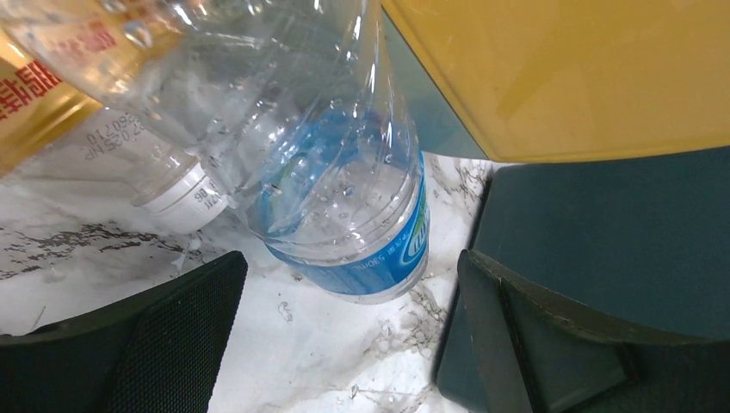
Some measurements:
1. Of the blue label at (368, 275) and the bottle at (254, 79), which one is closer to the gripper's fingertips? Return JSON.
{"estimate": "blue label"}
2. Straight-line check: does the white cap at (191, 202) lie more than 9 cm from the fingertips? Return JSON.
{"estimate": false}
